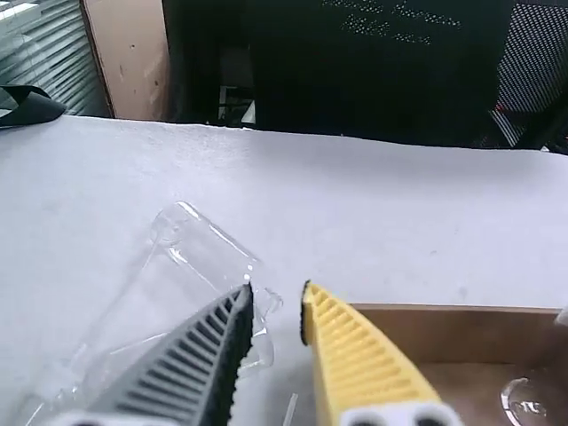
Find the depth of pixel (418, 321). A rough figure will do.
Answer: 23 cm
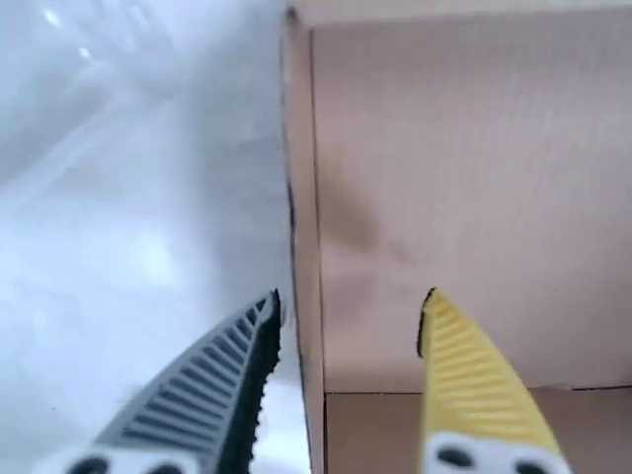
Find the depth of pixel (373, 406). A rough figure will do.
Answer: 18 cm
